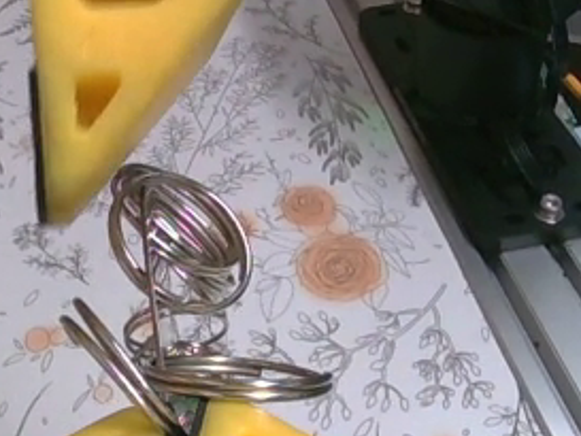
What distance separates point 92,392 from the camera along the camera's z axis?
342 millimetres

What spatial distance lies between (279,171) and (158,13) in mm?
349

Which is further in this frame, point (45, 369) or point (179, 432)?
point (45, 369)

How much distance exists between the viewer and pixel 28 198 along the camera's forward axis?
0.421 m

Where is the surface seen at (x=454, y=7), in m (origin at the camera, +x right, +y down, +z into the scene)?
(0.076, -0.099, 0.397)

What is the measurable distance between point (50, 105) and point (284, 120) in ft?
1.258

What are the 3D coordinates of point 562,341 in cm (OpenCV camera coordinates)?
(11.0, 4.9, 36.4)

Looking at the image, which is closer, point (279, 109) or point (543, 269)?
point (543, 269)

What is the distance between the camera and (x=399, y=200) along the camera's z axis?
41.9cm

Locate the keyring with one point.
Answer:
(192, 273)

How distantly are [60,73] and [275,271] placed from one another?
0.308 meters

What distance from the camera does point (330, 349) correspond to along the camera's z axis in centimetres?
35.9

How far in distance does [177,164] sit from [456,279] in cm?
15.3

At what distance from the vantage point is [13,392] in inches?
13.46

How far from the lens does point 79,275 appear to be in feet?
1.266

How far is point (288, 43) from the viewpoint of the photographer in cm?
51.6

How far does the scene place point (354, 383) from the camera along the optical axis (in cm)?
34.7

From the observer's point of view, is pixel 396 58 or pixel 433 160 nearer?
pixel 433 160
